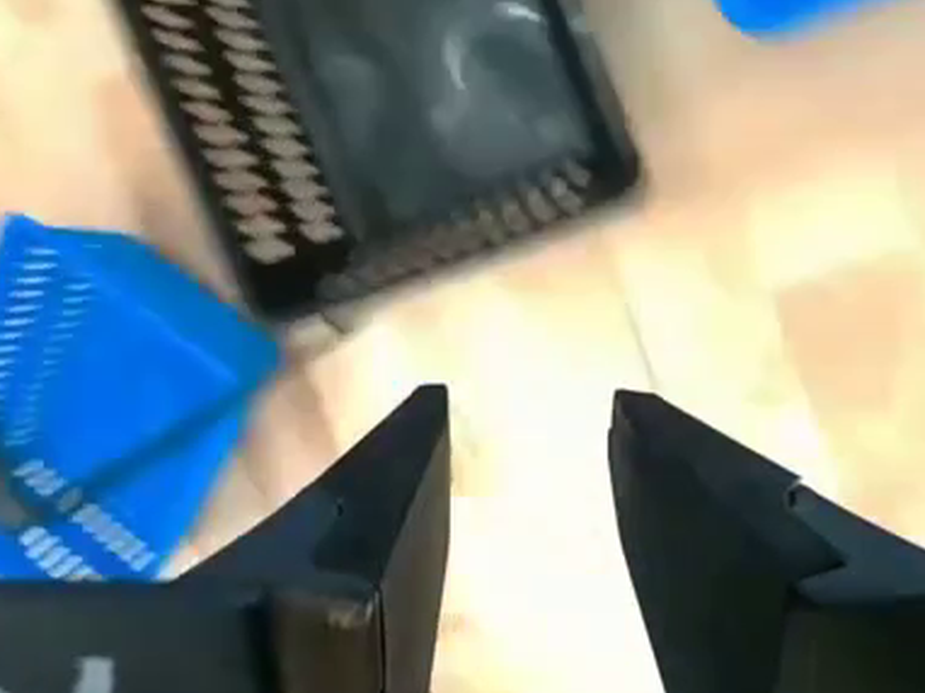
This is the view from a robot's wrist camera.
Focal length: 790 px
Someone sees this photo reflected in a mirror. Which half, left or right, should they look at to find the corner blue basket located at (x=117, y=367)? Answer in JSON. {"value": "right"}
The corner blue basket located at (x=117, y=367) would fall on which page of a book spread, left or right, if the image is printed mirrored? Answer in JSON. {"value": "right"}
